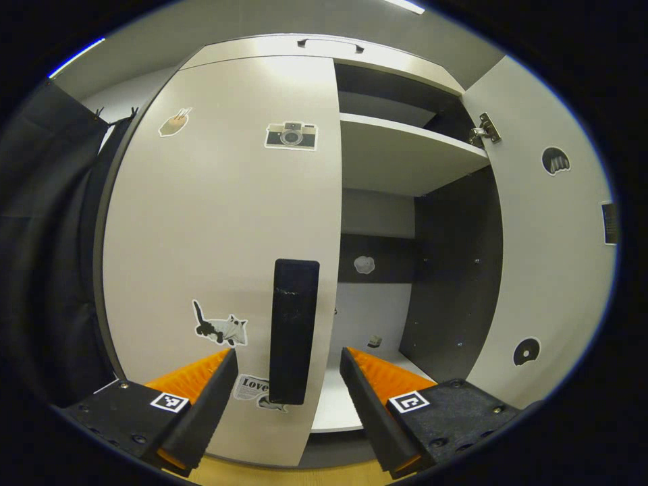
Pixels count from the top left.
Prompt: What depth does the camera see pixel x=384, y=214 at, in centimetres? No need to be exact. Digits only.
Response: 51

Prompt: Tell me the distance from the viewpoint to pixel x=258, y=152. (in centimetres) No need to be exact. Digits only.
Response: 18

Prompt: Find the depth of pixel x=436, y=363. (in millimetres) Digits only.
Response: 333

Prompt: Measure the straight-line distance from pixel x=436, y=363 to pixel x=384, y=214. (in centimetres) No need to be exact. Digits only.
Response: 40

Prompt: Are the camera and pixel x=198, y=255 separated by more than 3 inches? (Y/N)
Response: Y.

